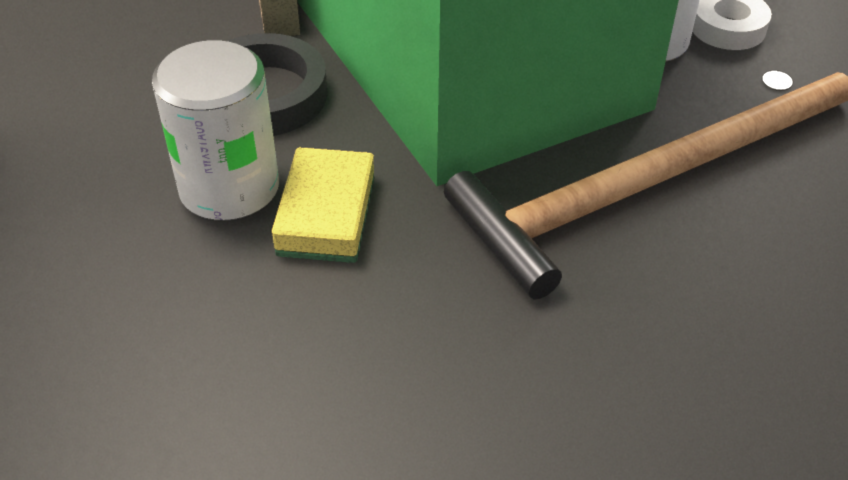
### What is the Euclidean distance between pixel [141, 231] and the sponge at [324, 205] (inches)? Use a full sentence.
The sponge at [324, 205] lies at a distance from pixel [141, 231] of about 5.3in.

### For this image, determine the depth of the sponge at [324, 205]. (Unit: inches) Use a full sentence.
Relative to the camera, the sponge at [324, 205] sits at a depth of 27.6in.

### How much distance separates the camera from pixel [253, 142] (inches)? Use a full sentence.
Along the camera's viewing axis, pixel [253, 142] is 27.0in out.

### How far from the camera would you say the can at [217, 128] is (inches)? Use a full sentence.
The can at [217, 128] sits 26.0in from the camera.

### The hammer at [620, 182] is how far from the camera (inches)? Use a full sentence.
In this image, the depth of the hammer at [620, 182] is roughly 28.5in.

